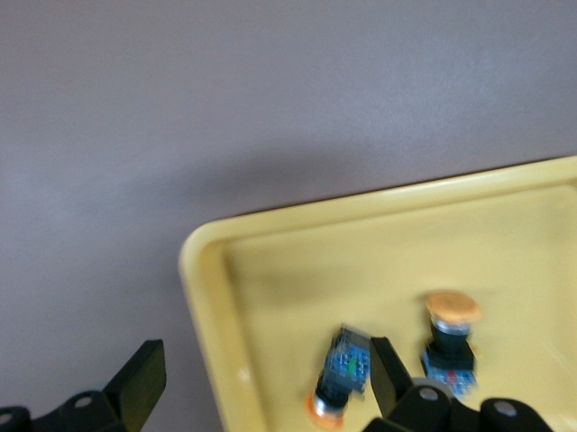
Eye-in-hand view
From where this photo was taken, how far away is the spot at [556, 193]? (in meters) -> 0.256
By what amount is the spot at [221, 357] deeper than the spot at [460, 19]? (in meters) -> 0.058
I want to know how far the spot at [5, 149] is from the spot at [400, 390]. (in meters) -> 0.371
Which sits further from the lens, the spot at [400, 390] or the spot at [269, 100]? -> spot at [269, 100]
